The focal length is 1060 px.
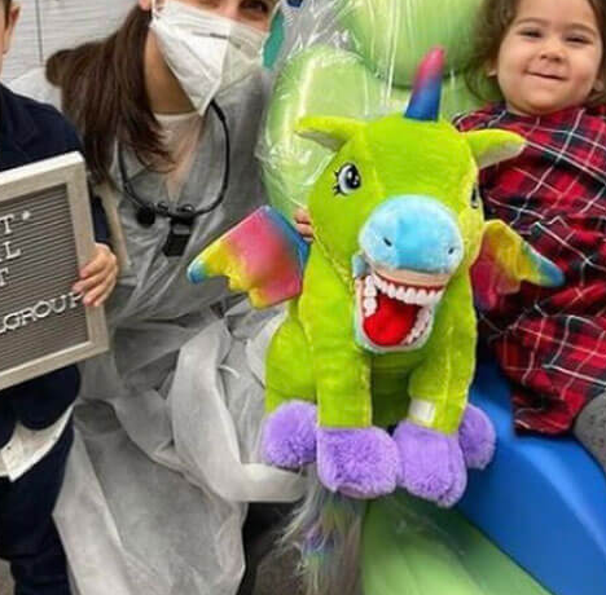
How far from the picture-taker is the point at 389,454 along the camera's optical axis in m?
1.17

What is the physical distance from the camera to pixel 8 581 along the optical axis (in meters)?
1.80

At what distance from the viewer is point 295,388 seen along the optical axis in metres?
1.23

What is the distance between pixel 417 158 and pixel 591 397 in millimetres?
387

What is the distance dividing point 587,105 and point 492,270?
1.28ft

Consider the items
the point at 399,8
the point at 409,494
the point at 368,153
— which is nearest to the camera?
the point at 368,153

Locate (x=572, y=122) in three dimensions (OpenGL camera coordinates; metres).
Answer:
(0.38, 0.24, -1.46)

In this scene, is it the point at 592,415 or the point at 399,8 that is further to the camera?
the point at 399,8

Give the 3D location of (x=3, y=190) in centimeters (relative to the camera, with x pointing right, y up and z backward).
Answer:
(-30, 11, -106)

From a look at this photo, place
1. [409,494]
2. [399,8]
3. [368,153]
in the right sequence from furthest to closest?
[399,8]
[409,494]
[368,153]

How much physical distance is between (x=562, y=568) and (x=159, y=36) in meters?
0.81

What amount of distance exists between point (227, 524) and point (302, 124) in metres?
0.60

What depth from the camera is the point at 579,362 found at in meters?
1.29

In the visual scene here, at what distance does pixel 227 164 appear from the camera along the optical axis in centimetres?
151

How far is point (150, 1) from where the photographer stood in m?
1.38

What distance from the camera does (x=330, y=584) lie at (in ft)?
4.83

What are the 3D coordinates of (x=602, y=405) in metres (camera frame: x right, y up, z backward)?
(0.35, -0.13, -1.25)

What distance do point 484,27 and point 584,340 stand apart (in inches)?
20.4

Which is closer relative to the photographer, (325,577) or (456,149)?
(456,149)

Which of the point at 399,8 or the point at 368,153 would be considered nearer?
the point at 368,153

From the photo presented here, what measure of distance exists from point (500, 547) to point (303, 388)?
329 mm

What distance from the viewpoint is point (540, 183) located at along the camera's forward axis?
4.66ft

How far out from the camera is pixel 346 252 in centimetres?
114
